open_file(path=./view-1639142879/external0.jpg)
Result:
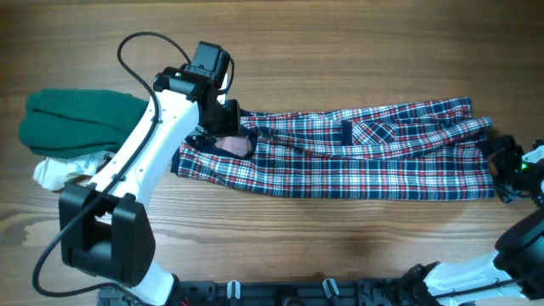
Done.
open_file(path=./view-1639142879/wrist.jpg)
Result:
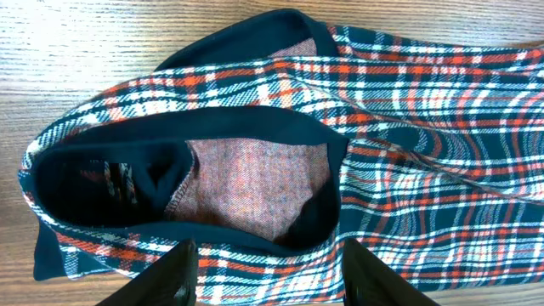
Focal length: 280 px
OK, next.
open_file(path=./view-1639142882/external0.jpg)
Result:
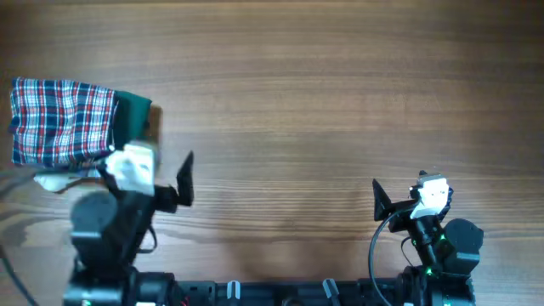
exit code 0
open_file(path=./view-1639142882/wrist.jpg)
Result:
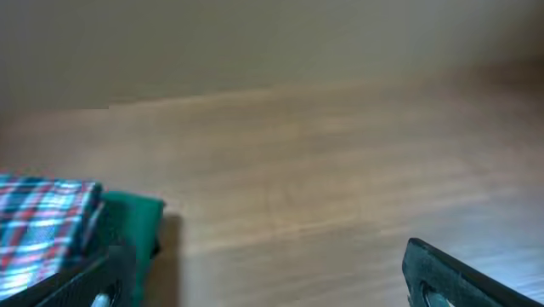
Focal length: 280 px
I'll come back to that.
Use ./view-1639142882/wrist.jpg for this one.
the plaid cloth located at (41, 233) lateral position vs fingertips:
left 0.21 metres
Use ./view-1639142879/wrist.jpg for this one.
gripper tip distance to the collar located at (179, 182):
0.10 metres
